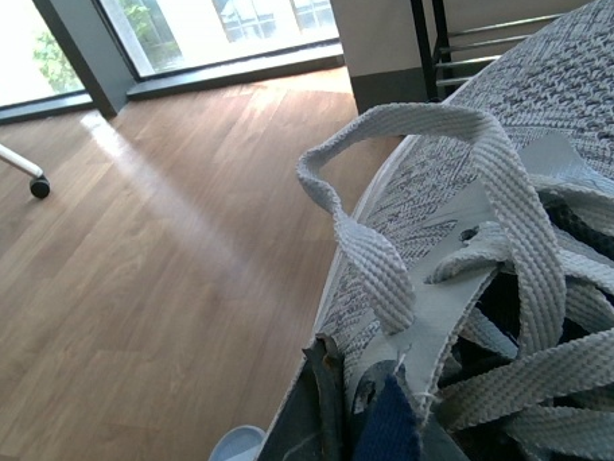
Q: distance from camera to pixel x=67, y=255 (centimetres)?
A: 118.7 cm
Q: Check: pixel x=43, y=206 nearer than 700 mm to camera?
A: no
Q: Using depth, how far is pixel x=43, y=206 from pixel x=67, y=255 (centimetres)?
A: 33.1 cm
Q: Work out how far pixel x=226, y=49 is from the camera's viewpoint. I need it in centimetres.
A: 160.9 cm
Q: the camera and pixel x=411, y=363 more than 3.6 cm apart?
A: yes
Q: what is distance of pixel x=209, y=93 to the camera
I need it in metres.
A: 1.646 m
